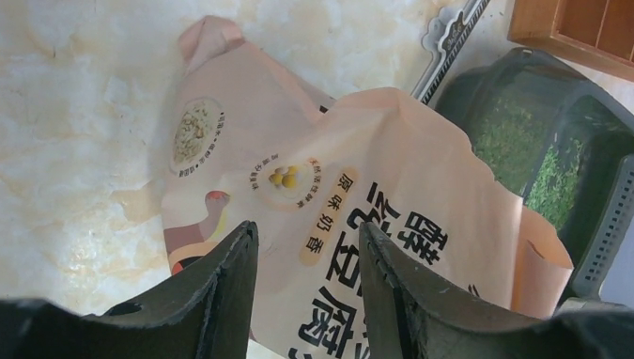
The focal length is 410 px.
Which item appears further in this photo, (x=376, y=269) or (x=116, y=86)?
(x=116, y=86)

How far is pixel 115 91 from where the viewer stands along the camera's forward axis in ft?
0.868

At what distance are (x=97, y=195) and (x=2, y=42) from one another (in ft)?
0.348

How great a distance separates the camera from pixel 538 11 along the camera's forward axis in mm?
418

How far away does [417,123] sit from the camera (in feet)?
0.647

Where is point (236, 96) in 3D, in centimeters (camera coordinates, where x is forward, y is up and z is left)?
(23.2, 4.8, 4.7)

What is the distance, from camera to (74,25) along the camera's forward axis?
0.245 metres

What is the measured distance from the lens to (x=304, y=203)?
191 mm

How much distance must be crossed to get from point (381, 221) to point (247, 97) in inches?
4.12

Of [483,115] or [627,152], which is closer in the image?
[483,115]

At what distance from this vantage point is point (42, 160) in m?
0.253

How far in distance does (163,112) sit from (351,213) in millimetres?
169

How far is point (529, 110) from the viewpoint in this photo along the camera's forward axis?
332 millimetres

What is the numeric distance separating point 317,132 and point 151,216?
0.163 metres

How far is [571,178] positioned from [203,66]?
538 mm

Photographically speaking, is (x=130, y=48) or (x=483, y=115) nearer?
(x=130, y=48)

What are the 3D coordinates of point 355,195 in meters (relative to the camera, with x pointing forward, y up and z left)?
(0.189, -0.007, -0.018)

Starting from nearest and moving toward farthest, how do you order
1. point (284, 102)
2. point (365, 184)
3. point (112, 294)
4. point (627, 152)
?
point (365, 184)
point (284, 102)
point (112, 294)
point (627, 152)

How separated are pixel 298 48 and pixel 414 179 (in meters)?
0.180

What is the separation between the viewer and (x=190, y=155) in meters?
0.228

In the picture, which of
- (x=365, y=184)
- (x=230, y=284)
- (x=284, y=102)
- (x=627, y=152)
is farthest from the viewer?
(x=627, y=152)

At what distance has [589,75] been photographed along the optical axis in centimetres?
54.7

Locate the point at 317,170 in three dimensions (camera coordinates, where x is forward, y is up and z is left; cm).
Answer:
(19.3, 0.4, 0.0)
